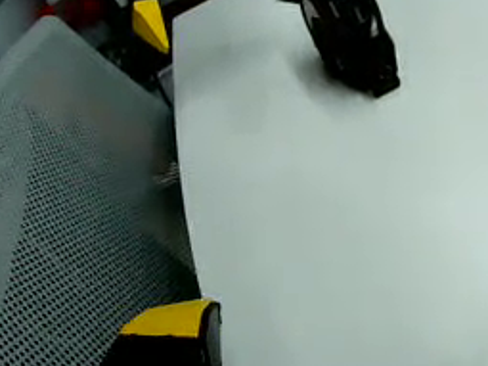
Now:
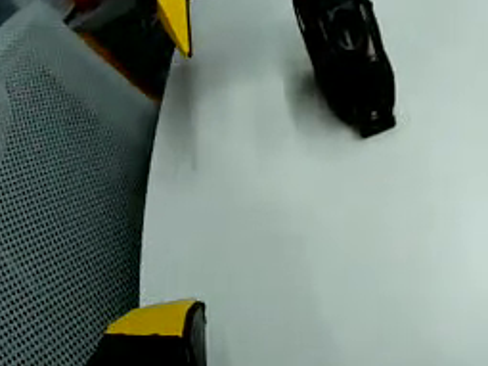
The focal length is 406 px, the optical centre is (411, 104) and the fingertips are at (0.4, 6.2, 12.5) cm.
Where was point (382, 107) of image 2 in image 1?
[387, 71]
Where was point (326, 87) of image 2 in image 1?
[334, 63]
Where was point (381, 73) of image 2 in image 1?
[384, 45]
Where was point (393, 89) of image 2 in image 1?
[394, 58]
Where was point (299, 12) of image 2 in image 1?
[308, 0]
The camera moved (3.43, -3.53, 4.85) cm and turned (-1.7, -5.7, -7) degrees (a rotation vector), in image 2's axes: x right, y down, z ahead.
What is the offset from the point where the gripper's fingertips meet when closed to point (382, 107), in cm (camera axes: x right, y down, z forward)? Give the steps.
Match in image 1: (387, 71)
Lens distortion: small
Corrected for the turn = (387, 71) rotated by (1.7, 5.7, 7) degrees = (432, 59)
Shift in x = 432 - 382 = 50 px
Pixels from centre = 432 - 411 = 21 px
Depth = (focal length * move right - pixels from centre * move ahead) / shift = (406 * 3.43 - 21 * 4.85) / 50 = (1392.58 - 101.85) / 50 = 1290.73 / 50 = 25.8 cm
Right of the camera = (x - centre x) * depth / focal length = (382 - 411) * 25.8 / 406 = -1.8 cm
Down from the camera = (y - centre y) * depth / focal length = (107 - 104) * 25.8 / 406 = 0.2 cm
Offset = (right, down, depth) - fingertips = (-1.8, 0.2, 25.8) - (0.4, 6.2, 12.5) = (-2.2, -6.0, 13.3) cm
Between the fingers? no
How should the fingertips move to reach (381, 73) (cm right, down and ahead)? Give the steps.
Match in image 1: (384, 45)
Lens distortion: small
Corrected for the turn = (384, 45) rotated by (1.7, 5.7, 7) degrees = (432, 32)
Shift in x = 432 - 381 = 51 px
Pixels from centre = 432 - 411 = 21 px
Depth = (focal length * move right - pixels from centre * move ahead) / shift = (406 * 3.43 - 21 * 4.85) / 51 = (1392.58 - 101.85) / 51 = 1290.73 / 51 = 25.3 cm
Right of the camera = (x - centre x) * depth / focal length = (381 - 411) * 25.3 / 406 = -1.9 cm
Down from the camera = (y - centre y) * depth / focal length = (73 - 104) * 25.3 / 406 = -1.9 cm
Offset = (right, down, depth) - fingertips = (-1.9, -1.9, 25.3) - (0.4, 6.2, 12.5) = (-2.3, -8.1, 12.8) cm
Between the fingers? no
